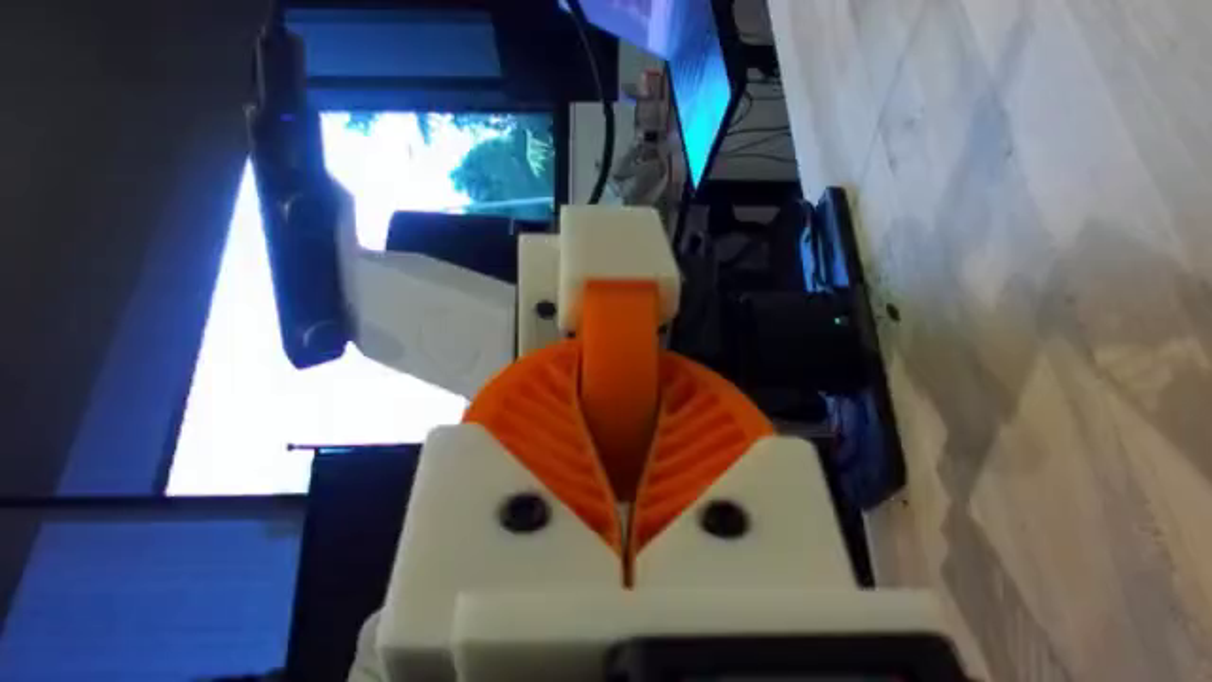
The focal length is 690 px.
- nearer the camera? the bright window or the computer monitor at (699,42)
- It's the computer monitor.
